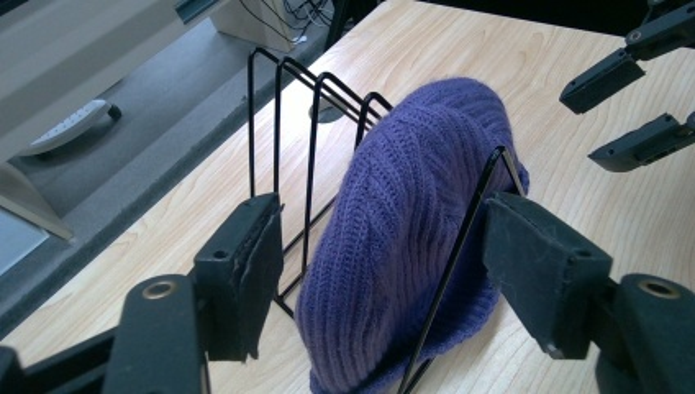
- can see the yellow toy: No
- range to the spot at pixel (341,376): 181 millimetres
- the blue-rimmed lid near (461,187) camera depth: No blue-rimmed lid in view
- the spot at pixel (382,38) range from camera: 498 millimetres
